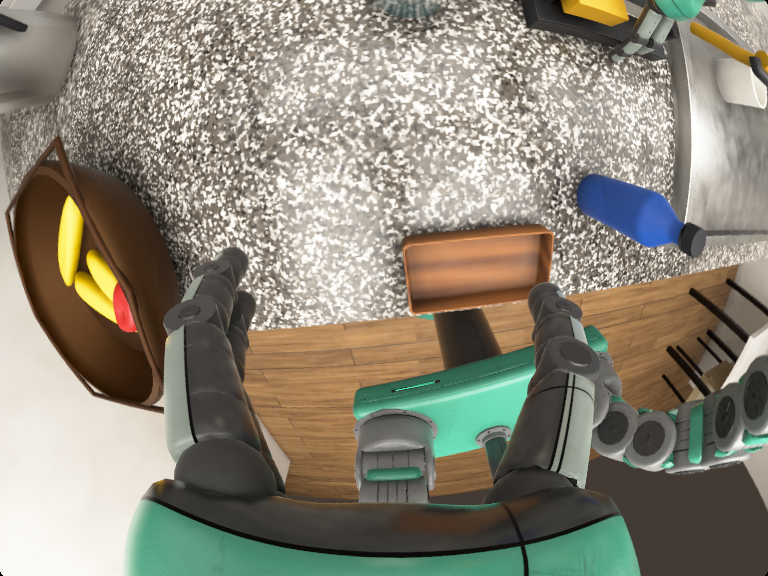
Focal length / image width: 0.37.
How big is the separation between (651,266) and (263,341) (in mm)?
1733

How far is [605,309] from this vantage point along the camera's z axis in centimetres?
142.3

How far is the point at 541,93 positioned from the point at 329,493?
3601 mm

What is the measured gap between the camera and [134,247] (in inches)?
9.53

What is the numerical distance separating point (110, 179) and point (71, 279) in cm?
29.3

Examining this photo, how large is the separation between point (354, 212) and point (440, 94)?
0.545ft

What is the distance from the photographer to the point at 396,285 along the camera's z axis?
36.5cm

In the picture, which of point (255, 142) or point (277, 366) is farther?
point (277, 366)

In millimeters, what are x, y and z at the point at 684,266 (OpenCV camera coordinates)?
(569, -41, 330)

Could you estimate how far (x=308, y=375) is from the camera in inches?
66.55

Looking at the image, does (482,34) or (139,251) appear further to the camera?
(139,251)

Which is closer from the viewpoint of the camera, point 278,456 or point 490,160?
point 490,160

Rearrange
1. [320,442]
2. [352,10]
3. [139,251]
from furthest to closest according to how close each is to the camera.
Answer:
[320,442], [139,251], [352,10]

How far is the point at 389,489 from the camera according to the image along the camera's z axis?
0.415m

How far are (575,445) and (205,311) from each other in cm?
9.9

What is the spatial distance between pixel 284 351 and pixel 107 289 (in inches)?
52.47

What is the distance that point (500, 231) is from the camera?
303mm

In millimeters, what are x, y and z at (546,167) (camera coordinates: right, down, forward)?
(194, -144, 285)

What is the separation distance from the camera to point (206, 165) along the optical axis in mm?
290

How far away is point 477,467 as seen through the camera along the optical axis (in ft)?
7.485

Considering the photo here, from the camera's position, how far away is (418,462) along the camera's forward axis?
0.463 meters

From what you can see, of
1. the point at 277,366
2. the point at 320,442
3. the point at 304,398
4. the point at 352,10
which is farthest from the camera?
the point at 320,442

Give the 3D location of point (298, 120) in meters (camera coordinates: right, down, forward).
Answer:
(-0.094, -0.184, 0.271)
